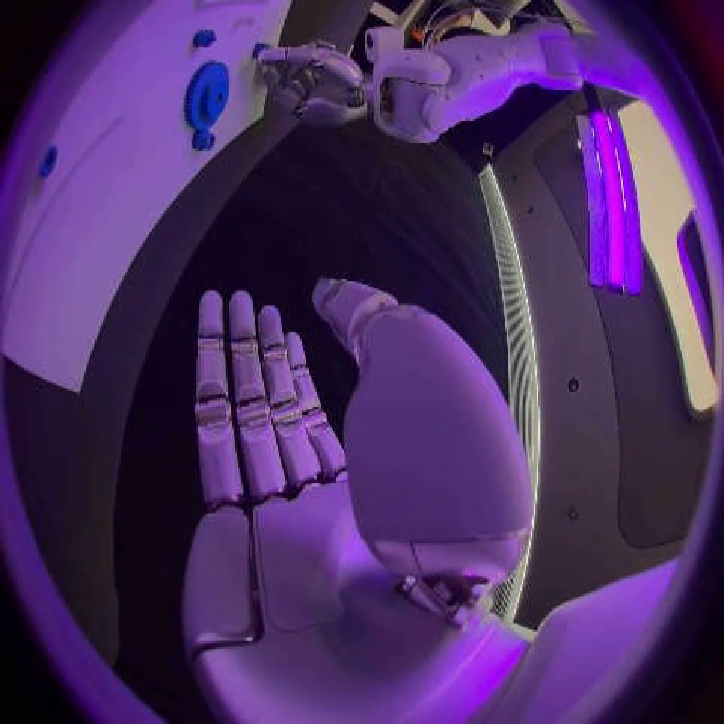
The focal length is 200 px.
what is distance between the point at (x=207, y=183) and the point at (x=208, y=174)
I need it in mm.
Answer: 11 mm or so.
So how far away from us is the point at (x=207, y=183) in this picture (mm)?
Answer: That's 198 mm.
What distance separates the point at (x=208, y=174) from the camera (mm)?
Answer: Depth: 191 mm.
